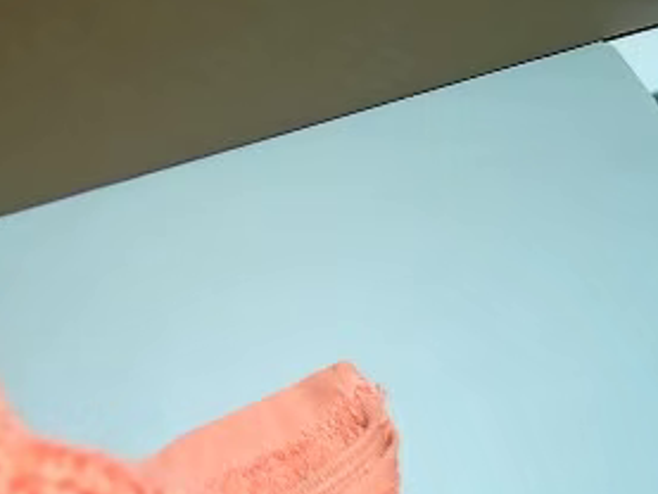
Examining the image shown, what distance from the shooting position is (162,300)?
0.854 feet

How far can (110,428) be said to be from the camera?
0.235 meters

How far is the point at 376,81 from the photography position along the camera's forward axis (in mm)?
298

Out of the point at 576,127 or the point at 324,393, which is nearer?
the point at 324,393

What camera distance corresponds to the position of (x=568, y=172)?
295 millimetres

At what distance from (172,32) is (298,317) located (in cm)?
9.0

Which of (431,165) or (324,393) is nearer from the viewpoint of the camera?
(324,393)

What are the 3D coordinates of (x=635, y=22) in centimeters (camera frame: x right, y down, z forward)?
(10.3, -7.4, 32.8)

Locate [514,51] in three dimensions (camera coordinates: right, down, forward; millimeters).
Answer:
(61, -64, 313)

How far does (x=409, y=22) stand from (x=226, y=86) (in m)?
0.060

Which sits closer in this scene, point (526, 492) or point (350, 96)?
point (526, 492)

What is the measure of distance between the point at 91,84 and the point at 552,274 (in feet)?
0.497

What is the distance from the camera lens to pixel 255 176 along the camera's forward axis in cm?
28.9

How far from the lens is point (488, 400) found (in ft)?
0.813

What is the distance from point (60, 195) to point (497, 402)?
15.7cm

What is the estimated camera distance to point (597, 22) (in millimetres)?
320

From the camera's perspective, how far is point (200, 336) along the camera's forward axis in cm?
25.4

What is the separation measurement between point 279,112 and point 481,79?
7.4 cm

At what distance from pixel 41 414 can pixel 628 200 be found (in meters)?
0.197

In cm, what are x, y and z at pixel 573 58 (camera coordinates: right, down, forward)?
(8.2, -6.2, 32.3)

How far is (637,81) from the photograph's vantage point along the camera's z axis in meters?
0.318
